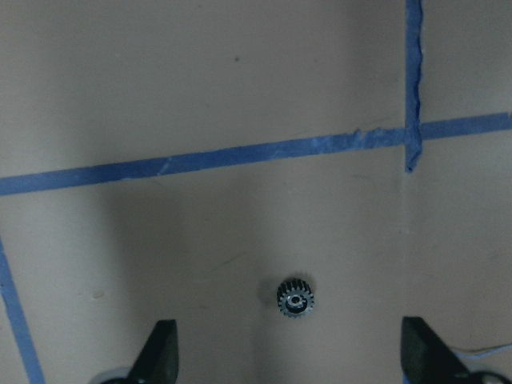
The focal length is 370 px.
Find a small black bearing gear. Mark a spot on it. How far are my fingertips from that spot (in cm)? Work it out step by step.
Where the fingertips would meet: pixel (286, 326), depth ≈ 16.0 cm
Small black bearing gear: pixel (296, 299), depth ≈ 22.5 cm
Forward = object depth - fingertip depth = 22.5 - 16.0 = 6.5 cm
Right of the fingertips ≈ 1.1 cm
Down from the fingertips ≈ 0.7 cm
Distance = √(forward² + right² + down²) = √(6.5² + 1.1² + 0.7²) = 6.6 cm
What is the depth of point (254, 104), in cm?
19.8
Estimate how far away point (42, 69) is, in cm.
18.7
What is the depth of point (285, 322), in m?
0.235
